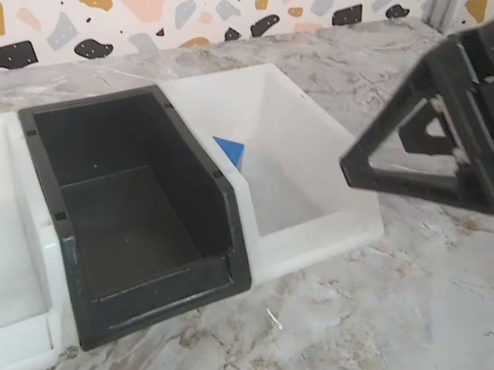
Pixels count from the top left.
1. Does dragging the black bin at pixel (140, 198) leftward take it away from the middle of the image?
yes
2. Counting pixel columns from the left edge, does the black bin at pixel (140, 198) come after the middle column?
no
